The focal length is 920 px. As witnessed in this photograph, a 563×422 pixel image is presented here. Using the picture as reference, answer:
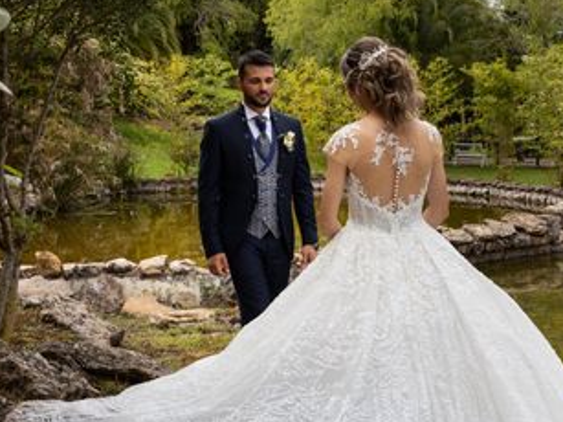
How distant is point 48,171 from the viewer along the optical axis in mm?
14828

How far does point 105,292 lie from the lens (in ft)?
27.6

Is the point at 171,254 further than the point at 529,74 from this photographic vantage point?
No

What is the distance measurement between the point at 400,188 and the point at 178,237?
9.72m

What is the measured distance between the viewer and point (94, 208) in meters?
17.1

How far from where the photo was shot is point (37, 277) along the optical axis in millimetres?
9239

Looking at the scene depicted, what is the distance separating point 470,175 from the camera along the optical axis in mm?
21058

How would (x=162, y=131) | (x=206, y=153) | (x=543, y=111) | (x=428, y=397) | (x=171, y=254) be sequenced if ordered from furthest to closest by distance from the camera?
(x=162, y=131) > (x=543, y=111) > (x=171, y=254) > (x=206, y=153) > (x=428, y=397)

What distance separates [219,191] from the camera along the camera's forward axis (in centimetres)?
490

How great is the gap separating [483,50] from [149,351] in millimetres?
19531

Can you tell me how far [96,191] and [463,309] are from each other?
46.4 feet

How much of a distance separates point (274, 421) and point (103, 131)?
14101 mm

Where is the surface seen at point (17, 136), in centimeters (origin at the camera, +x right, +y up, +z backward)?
(-348, 99, -1269)

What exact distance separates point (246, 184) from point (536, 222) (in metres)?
8.07

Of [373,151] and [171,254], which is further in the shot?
[171,254]

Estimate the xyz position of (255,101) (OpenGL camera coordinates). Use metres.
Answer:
(-0.13, 0.56, -4.80)

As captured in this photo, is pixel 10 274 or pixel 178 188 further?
pixel 178 188

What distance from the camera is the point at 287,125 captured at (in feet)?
16.4

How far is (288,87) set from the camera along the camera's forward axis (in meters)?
20.2

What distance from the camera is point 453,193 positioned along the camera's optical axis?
18.4 m

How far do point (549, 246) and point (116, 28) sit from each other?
8.01 m

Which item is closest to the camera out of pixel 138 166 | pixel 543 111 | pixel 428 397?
pixel 428 397

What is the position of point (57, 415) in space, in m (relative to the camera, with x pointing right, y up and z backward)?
(-0.85, -0.79, -3.68)
